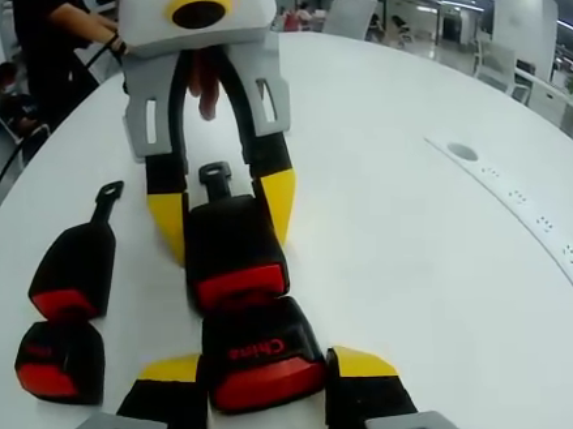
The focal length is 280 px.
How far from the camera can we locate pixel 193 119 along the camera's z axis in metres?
0.356

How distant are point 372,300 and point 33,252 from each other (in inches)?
11.14

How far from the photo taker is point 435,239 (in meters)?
0.176

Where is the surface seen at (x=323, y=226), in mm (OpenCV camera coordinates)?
(25, 8, 188)

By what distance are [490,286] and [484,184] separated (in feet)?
0.433

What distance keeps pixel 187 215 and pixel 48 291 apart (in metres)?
0.101

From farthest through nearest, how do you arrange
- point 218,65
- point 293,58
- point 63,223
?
1. point 293,58
2. point 63,223
3. point 218,65

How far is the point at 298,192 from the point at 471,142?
10.38 inches

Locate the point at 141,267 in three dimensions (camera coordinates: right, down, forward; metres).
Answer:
(-0.096, 0.035, 0.163)

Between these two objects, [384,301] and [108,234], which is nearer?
[384,301]

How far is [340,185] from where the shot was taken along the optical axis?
222mm

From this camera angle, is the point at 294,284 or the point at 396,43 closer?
the point at 294,284

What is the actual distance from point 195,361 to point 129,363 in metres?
0.057

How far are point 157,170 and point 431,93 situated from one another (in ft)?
1.717

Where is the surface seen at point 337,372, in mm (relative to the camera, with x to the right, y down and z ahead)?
(19, 54, 84)

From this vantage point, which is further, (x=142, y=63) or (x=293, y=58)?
(x=293, y=58)

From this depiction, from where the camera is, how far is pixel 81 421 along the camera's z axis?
0.082m

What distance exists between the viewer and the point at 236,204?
6.69 inches

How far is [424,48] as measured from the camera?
4.035 metres

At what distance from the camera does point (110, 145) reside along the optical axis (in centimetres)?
32.3

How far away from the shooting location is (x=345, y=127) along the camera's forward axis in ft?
1.016

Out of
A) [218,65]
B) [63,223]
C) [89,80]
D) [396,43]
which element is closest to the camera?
[218,65]

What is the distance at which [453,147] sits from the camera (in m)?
0.282
